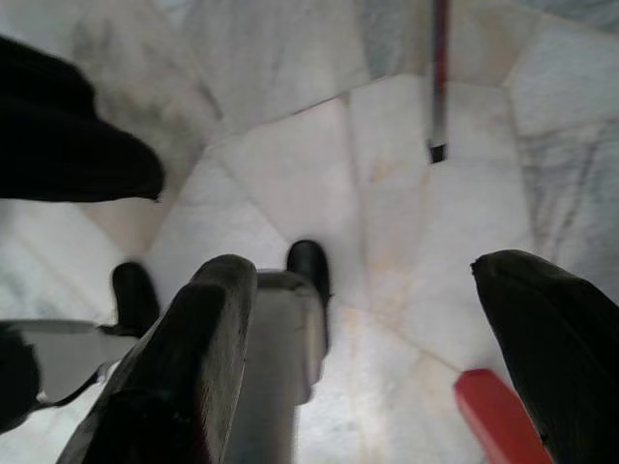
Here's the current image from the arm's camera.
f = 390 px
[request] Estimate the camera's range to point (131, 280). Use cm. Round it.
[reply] 63 cm
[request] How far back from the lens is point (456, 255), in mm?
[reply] 598 mm
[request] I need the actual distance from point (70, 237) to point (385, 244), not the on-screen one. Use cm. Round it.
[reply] 54 cm
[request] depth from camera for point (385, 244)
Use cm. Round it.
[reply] 61 cm
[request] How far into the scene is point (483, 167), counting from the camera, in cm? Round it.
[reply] 59 cm
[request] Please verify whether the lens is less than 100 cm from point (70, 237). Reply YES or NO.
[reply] YES
